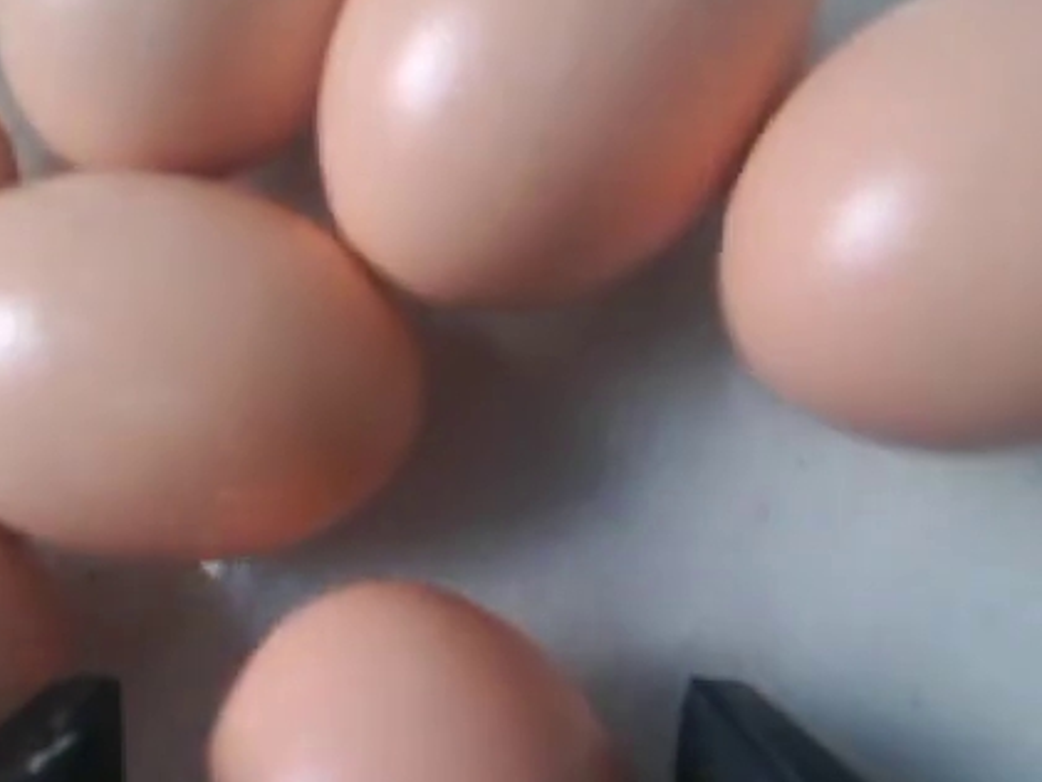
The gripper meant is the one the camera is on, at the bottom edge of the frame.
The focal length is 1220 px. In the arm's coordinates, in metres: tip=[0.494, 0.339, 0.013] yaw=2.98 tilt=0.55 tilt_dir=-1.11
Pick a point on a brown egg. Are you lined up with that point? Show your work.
Brown egg: at (555, 68)
Going straight down, the gripper lands at: (406, 763)
Gap right in the image ≈ 0.017 m
Gap up in the image ≈ 0.065 m
Image right, in the arm's axes = (cos(yaw), sin(yaw)) = (cos(2.98), sin(2.98)) = (-0.987, 0.161)
Image up, in the arm's axes = (-sin(yaw), cos(yaw)) = (-0.161, -0.987)
Move = gap right × image right + gap up × image up = 0.017 × (-0.987, 0.161) + 0.065 × (-0.161, -0.987) = (-0.027, -0.061) m
Goal = tip + move = (0.494, 0.339) + (-0.027, -0.061) = (0.467, 0.278) m
Distance to move = √((-0.027)² + (-0.061)²) = 0.067 m
Lined up (within 0.02 m)? 0.067 ≥ 0.02, so no
